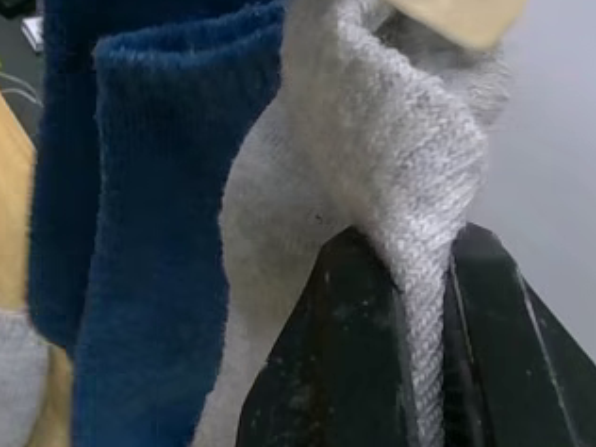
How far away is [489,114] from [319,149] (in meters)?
0.021

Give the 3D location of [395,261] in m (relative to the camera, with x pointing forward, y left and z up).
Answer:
(0.072, -0.010, -0.004)

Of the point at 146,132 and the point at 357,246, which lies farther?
the point at 146,132

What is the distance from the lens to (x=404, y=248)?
72 mm

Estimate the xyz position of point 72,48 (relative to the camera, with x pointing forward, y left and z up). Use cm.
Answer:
(14.6, 4.5, 3.5)

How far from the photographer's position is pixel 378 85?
76 millimetres

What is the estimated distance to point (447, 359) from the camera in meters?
0.071

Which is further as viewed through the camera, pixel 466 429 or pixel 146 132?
pixel 146 132

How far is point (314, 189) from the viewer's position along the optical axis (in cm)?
9.0

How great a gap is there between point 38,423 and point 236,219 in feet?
0.543

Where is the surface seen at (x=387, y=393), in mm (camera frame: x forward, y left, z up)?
(63, -8, -14)

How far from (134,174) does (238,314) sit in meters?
0.047

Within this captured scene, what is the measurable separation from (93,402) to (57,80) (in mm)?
96

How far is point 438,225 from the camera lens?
7.4 cm

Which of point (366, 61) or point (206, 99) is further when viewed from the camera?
point (206, 99)

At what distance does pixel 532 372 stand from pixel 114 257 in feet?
0.404

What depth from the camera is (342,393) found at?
0.208ft

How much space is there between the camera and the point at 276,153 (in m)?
0.097

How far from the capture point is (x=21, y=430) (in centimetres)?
23.5

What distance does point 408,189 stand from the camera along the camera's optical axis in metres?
0.074
